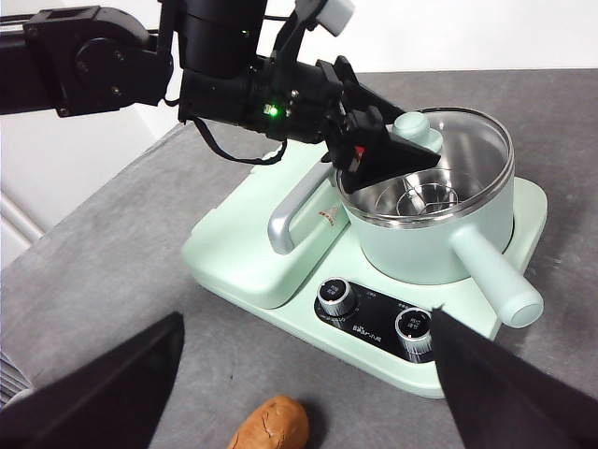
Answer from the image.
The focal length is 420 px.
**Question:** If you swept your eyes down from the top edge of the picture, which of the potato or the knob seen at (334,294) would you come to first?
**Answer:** the knob

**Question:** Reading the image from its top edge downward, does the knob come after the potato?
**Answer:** no

